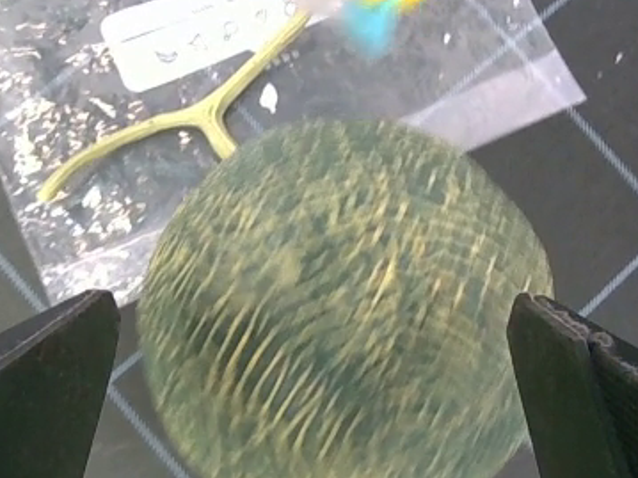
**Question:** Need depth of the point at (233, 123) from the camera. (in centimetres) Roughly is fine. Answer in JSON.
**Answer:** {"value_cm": 28}

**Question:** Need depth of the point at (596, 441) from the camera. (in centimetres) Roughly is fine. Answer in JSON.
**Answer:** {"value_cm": 11}

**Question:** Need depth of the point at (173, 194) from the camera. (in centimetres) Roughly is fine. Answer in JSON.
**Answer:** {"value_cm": 27}

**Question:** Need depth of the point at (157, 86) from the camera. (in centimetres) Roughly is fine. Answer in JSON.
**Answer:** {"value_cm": 28}

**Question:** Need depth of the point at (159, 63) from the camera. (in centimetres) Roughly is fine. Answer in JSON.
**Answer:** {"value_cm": 28}

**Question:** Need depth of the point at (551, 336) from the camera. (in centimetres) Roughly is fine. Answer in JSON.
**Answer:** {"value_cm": 13}

